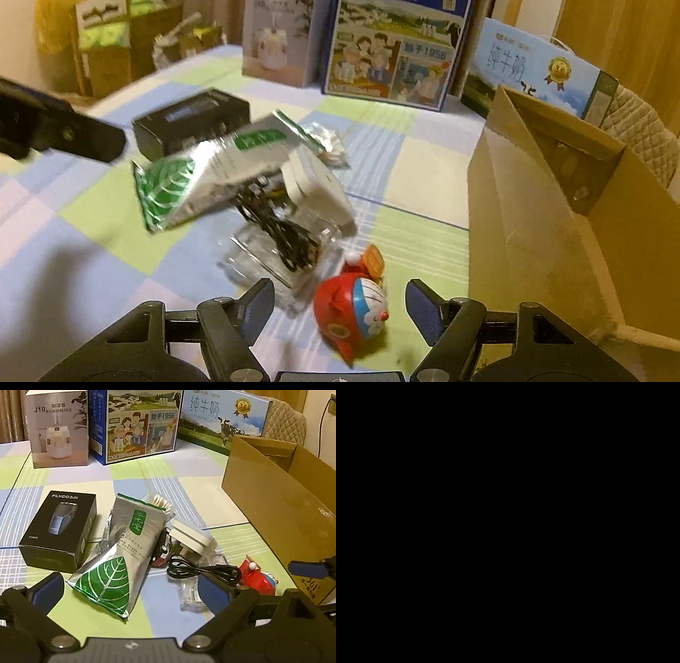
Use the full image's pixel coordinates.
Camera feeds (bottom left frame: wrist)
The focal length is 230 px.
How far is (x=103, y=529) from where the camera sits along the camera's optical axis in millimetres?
357

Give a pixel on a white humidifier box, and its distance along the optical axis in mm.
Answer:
(58,429), 422 mm

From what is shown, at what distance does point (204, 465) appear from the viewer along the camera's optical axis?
59.5 cm

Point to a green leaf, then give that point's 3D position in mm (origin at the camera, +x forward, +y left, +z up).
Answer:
(120, 562), at (267, 55, -43)

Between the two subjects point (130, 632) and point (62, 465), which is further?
point (62, 465)

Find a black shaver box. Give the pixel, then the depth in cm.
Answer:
(59, 531), 27.5 cm

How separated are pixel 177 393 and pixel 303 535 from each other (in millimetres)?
440

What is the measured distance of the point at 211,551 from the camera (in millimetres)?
307

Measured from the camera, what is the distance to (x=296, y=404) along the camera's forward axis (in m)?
0.833

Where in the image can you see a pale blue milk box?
(224,413)

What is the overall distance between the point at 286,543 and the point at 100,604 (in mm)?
291

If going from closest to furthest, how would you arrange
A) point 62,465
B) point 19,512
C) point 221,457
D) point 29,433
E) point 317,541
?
point 317,541 → point 19,512 → point 29,433 → point 62,465 → point 221,457

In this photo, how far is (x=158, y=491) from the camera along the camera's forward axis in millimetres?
465

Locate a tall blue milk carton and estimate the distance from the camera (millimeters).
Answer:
[137, 403], 465 millimeters

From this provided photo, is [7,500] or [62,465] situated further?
[62,465]

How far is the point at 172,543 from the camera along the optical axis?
33.0 centimetres

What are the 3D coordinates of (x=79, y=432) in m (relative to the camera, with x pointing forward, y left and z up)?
(0.444, 0.185, 0.204)

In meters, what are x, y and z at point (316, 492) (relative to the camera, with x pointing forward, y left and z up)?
(0.472, -0.365, 0.075)

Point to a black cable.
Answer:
[203, 568]

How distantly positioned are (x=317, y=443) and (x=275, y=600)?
42.68 inches

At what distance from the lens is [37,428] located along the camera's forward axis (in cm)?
40.3

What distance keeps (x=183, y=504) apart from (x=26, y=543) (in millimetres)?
290

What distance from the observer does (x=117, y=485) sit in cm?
45.9
